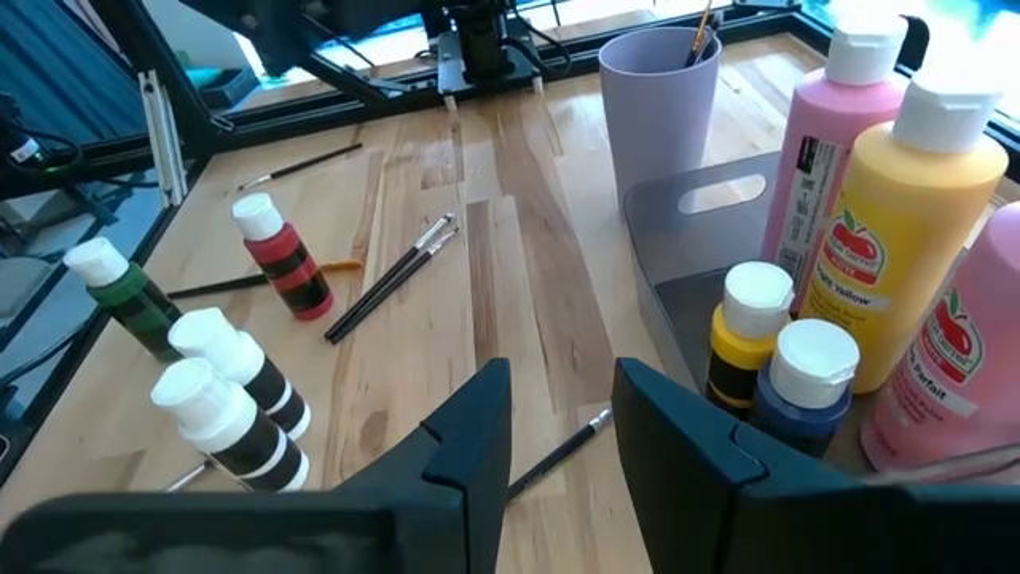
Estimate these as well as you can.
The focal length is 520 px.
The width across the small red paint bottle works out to 3.3 centimeters.
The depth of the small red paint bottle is 34.5 centimeters.
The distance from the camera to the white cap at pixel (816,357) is 17.9 centimeters.
